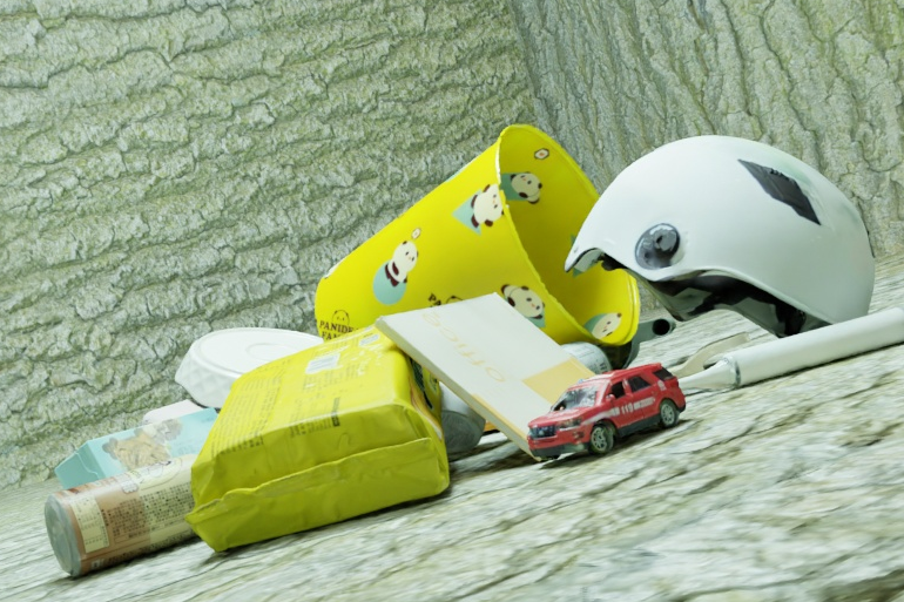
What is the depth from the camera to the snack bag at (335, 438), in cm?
73.5
